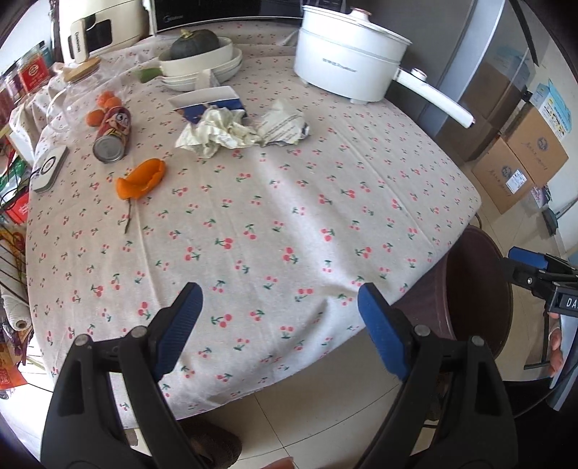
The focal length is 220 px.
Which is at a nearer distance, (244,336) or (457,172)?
(244,336)

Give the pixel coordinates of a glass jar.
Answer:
(69, 101)

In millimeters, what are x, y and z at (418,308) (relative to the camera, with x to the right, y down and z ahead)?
(219, 128, 283)

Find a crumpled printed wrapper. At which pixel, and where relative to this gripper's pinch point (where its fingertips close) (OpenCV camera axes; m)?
[285, 124], offset (0.007, -0.169, 0.138)

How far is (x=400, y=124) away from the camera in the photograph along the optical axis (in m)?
0.375

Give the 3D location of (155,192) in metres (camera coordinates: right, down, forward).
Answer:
(-0.147, -0.041, 0.232)

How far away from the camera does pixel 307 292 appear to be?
0.650 feet

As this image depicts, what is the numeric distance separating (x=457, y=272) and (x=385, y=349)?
0.493m

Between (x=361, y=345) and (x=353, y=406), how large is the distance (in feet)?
0.536

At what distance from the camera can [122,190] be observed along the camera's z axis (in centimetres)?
19.3

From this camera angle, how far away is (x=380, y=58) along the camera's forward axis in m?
0.283

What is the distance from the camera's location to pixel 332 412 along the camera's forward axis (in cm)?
37.4

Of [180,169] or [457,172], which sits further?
[457,172]

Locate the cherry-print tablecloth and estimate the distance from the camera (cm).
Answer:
(274,202), 24.5 cm

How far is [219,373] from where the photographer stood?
0.488 ft

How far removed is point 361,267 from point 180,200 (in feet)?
0.668

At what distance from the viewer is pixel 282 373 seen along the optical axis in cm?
20.9

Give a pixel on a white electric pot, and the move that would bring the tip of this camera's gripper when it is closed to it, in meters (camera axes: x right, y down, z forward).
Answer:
(347, 61), offset (0.120, -0.330, 0.169)

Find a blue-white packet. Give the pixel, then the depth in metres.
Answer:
(210, 98), 0.233 metres

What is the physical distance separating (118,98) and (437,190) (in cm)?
59.7

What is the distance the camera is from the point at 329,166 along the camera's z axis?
0.878ft

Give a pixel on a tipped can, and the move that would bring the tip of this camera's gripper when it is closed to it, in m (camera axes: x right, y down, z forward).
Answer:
[114,135], offset (-0.221, -0.158, 0.087)

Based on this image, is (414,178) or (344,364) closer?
(414,178)
